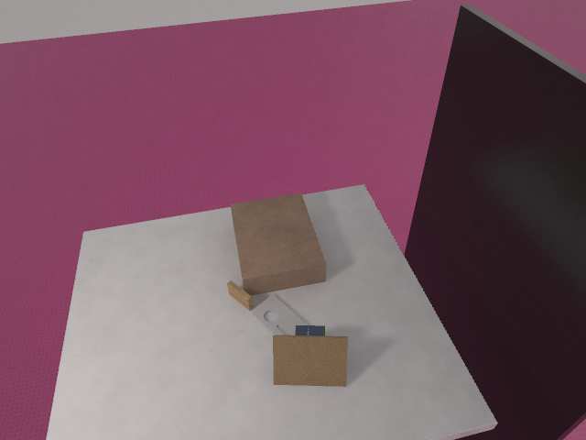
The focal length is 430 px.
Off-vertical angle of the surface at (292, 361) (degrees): 32°
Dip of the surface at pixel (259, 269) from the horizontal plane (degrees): 0°
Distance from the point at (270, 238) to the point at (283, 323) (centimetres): 20 centimeters
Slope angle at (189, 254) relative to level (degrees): 0°
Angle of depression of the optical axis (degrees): 44°
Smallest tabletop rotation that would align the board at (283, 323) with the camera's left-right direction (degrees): 46°
